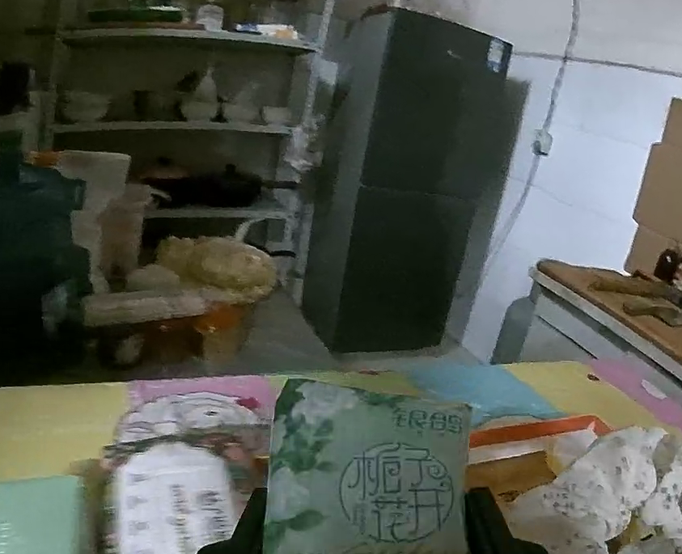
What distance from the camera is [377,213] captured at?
195.0 cm

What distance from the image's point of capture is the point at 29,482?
0.602 ft

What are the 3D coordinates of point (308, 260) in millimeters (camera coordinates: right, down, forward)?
(-148, -79, 2273)

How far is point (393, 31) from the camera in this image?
1666 millimetres

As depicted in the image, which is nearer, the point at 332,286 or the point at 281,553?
the point at 281,553

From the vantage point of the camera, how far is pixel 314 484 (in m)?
0.097

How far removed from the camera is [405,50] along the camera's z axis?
1707 millimetres

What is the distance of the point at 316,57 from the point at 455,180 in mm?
767

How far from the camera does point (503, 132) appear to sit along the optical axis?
2.095m

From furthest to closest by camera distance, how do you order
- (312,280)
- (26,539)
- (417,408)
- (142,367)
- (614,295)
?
(312,280) > (614,295) > (142,367) > (26,539) > (417,408)

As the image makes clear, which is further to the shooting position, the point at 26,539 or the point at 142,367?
the point at 142,367

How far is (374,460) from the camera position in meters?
0.102

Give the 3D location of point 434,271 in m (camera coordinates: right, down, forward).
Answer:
(0.412, -0.029, 2.192)

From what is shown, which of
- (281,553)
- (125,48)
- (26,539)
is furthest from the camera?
(125,48)

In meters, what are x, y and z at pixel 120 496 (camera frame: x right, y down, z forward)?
(-0.106, 0.098, 0.201)

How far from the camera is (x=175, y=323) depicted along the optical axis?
940mm

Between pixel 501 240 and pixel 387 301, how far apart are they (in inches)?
23.30

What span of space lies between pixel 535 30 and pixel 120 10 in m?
1.702

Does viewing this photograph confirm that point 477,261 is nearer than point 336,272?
No

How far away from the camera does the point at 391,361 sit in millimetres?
2213

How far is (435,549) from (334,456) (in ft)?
0.098

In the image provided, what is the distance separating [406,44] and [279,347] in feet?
4.121

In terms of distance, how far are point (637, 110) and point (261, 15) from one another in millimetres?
1513
